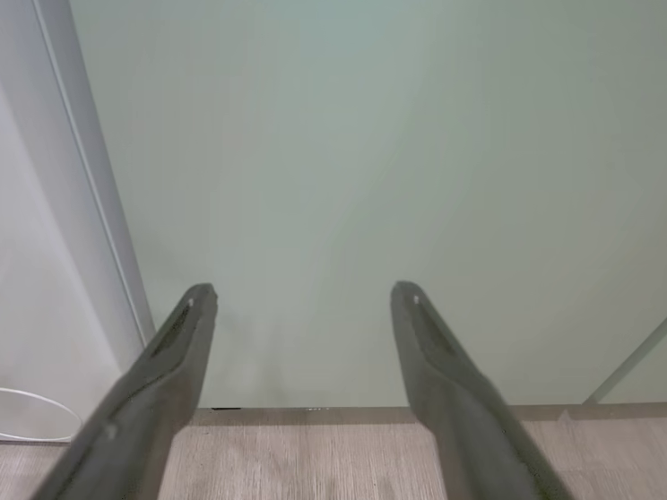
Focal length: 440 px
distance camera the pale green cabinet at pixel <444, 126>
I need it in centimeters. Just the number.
23.9
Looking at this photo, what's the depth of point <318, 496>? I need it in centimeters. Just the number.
45.3
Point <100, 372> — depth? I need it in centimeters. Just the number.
35.2
